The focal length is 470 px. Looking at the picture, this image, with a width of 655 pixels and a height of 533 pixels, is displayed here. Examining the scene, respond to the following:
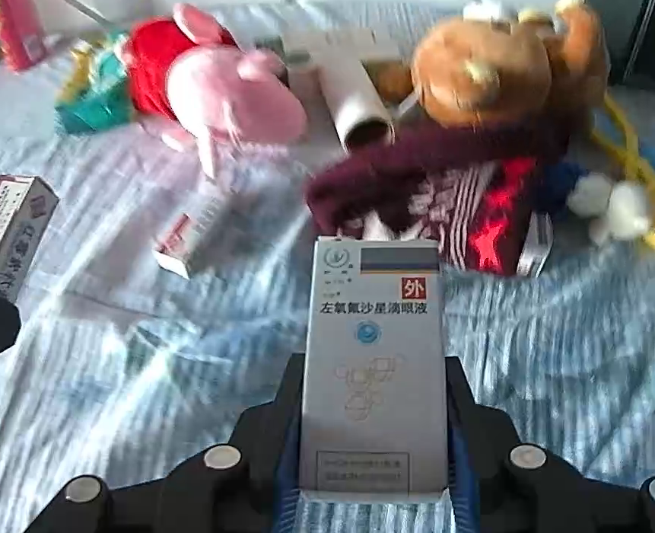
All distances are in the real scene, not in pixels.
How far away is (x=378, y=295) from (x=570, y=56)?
12.13 inches

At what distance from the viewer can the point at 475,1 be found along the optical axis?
56.5cm

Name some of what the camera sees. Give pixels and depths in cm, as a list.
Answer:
- pink pig (219, 86): 31.0 cm
- eye-drop box (375, 368): 9.7 cm
- small box (196, 234): 31.7 cm

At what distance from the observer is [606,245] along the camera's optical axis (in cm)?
30.7

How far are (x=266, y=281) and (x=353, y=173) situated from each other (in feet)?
0.30

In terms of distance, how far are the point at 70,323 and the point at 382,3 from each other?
54.7 centimetres

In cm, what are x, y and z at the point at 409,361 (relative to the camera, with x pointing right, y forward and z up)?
(1.7, 9.6, -2.0)

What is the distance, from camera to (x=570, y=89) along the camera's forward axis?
31.4cm

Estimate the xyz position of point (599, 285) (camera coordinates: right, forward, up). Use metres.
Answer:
(0.190, 0.289, -0.015)

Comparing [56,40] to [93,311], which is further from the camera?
[56,40]

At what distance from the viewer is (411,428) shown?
90 millimetres

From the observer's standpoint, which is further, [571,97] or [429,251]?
[571,97]

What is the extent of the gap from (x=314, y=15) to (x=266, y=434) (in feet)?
1.91

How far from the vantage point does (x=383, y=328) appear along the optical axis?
0.330ft

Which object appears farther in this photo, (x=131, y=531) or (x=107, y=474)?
(x=107, y=474)

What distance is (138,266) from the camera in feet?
1.06

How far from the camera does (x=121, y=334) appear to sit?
290mm

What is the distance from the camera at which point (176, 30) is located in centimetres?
35.8
